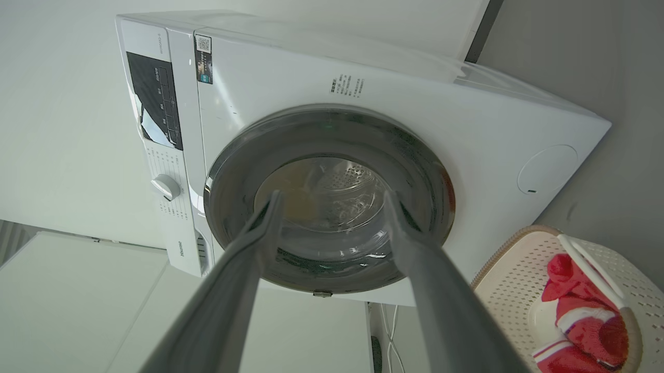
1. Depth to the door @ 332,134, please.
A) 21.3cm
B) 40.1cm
B)
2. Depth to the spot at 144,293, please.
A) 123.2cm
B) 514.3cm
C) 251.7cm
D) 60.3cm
A)
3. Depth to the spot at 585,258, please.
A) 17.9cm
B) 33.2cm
B)
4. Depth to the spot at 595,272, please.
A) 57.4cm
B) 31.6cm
B)
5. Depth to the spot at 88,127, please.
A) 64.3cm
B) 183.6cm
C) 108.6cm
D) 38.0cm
C)
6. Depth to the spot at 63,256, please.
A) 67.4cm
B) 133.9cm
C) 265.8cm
B)
